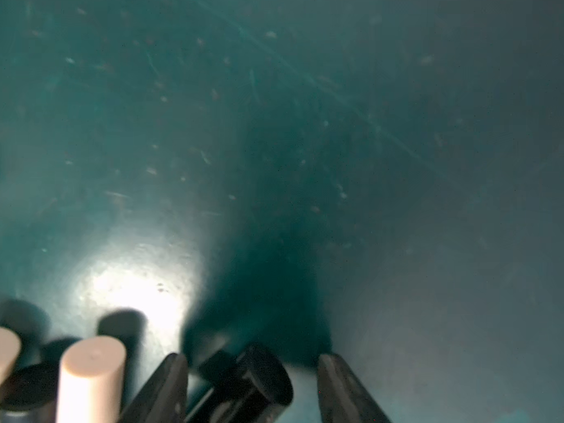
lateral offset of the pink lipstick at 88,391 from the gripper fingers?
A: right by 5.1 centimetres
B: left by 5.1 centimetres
B
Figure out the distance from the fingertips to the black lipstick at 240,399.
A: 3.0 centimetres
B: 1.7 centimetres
B
